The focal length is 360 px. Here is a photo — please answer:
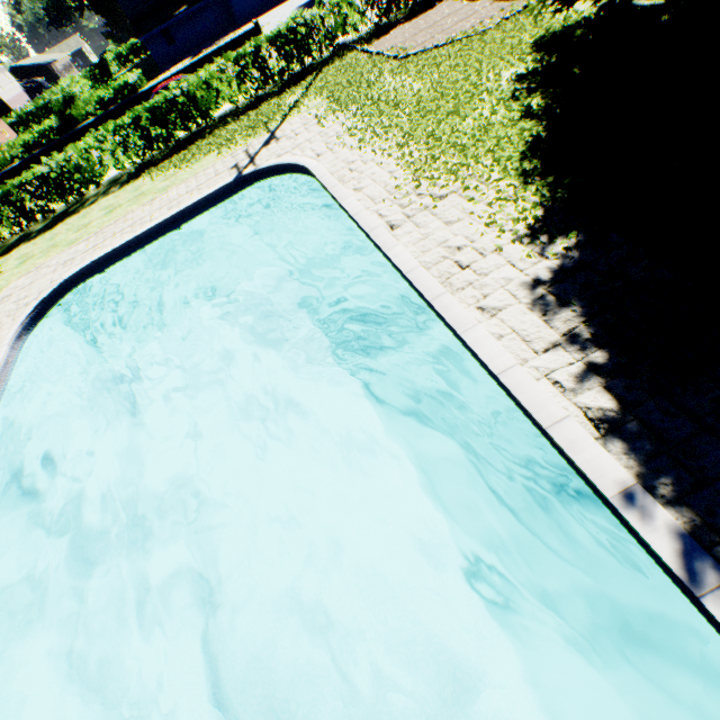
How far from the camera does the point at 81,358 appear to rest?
39.8 feet

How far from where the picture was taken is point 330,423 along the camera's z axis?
8008 mm

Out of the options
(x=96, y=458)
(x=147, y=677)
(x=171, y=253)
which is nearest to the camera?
(x=147, y=677)

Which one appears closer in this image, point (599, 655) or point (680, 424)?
point (680, 424)

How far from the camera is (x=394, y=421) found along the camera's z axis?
24.4ft

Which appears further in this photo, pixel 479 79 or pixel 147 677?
pixel 479 79

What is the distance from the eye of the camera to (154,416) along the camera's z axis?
10445 mm

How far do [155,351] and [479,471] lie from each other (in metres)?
11.6

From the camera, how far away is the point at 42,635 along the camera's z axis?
7.31m

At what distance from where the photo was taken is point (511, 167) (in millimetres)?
6895

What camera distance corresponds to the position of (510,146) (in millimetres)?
7191

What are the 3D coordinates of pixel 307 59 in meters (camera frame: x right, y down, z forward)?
(-2.35, -13.54, 16.20)

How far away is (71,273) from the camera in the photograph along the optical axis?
1153cm

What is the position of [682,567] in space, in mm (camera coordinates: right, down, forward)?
(2581, 1662, 2883)

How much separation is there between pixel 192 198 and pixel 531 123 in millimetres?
10107

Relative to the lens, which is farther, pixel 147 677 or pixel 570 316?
pixel 147 677

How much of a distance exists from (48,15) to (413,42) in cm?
9453

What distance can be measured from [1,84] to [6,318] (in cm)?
6525

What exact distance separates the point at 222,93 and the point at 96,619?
19.9m

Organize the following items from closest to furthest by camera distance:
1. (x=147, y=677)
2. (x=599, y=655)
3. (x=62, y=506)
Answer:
(x=599, y=655), (x=147, y=677), (x=62, y=506)

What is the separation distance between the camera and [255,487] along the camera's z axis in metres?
7.66

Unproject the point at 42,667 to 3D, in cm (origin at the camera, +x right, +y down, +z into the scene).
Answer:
(-608, 588, 688)

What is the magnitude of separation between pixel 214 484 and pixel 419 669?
5.40 metres
